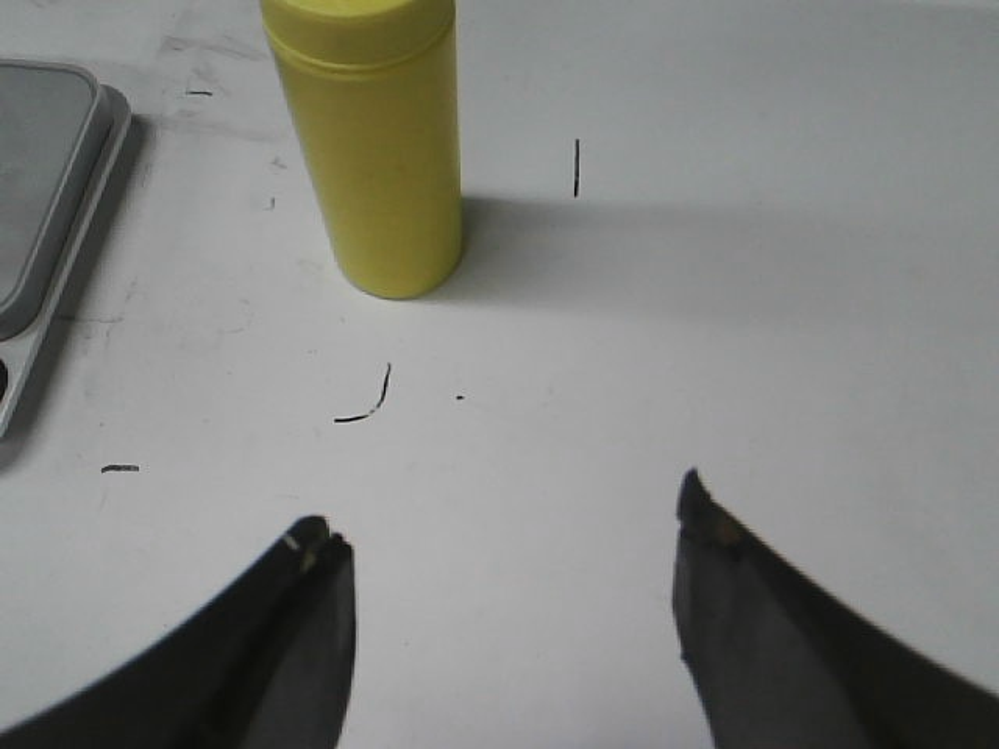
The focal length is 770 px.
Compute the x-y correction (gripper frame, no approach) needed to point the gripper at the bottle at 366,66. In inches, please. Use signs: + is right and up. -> [-1.7, 2.8]
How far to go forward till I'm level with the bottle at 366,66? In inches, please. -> 6.2
